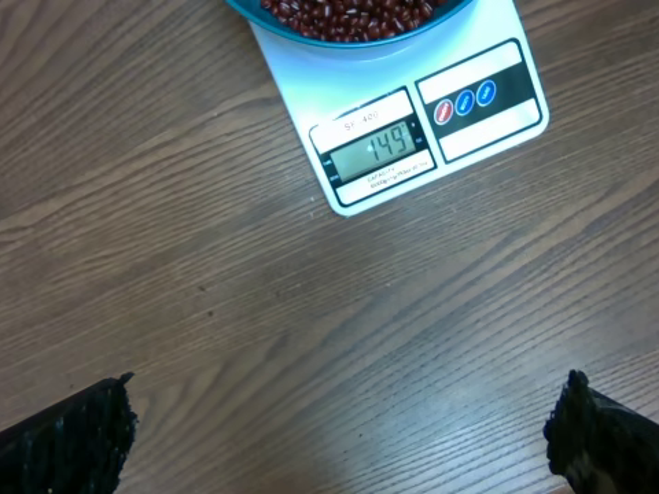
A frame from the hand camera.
<question>Tell me which of pixel (175,465) and the white scale seen at (389,144) is more distant from the lens.</question>
<answer>pixel (175,465)</answer>
<question>Say the depth of pixel (368,415). Report lengths in inches. Leave out the unit.</question>
<answer>12.9</answer>
<question>Tell me if pixel (146,438) is nearer to the camera than 20 inches.</question>
<answer>Yep</answer>
<question>How far is the white scale seen at (389,144) located from pixel (187,144) in inches? Leave out the unit.</question>
<answer>5.5</answer>
<question>Give the depth of pixel (187,144) relative to the camera. Report lengths in inches. Leave out the unit.</question>
<answer>12.4</answer>
<question>does pixel (275,254) sit further than 5 inches away from the lens</question>
<answer>Yep</answer>
<question>the depth at pixel (172,139) in inches? Leave out the unit.</question>
<answer>12.4</answer>
